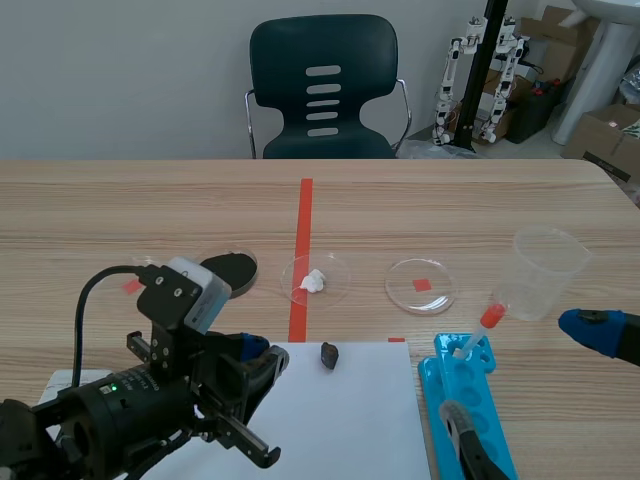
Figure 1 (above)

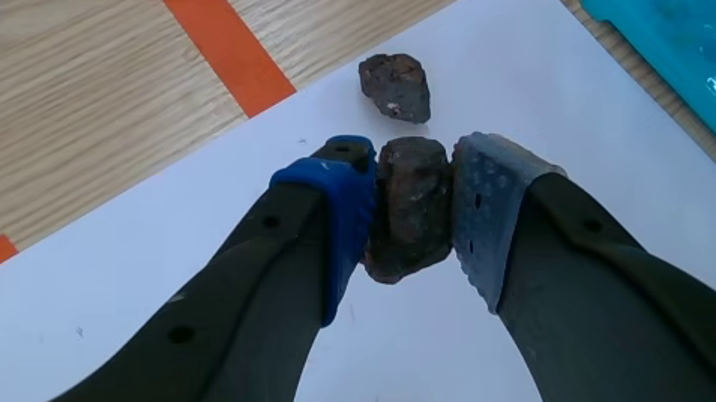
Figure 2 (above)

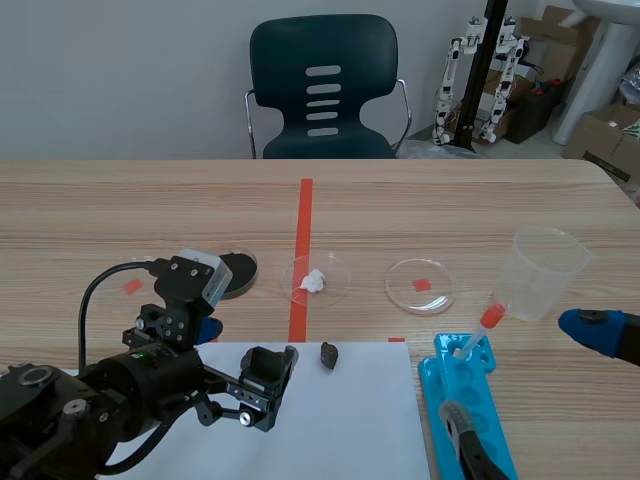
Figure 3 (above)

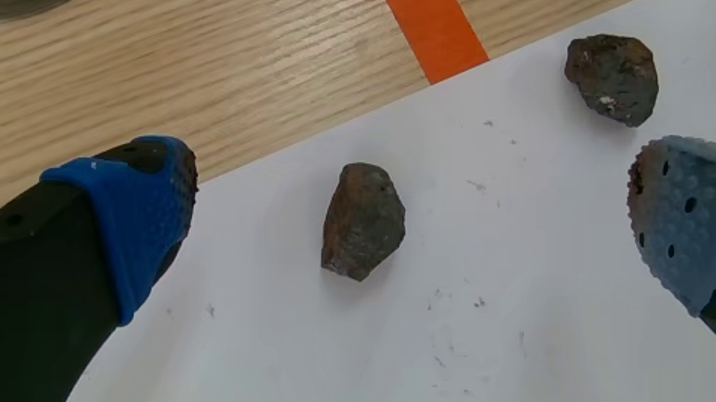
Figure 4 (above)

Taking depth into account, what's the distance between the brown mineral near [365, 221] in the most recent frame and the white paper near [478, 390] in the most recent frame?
Looks like 0.054 m.

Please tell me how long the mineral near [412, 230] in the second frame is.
My estimate is 0.035 m.

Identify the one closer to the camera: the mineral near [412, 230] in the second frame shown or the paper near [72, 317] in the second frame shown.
The mineral is closer.

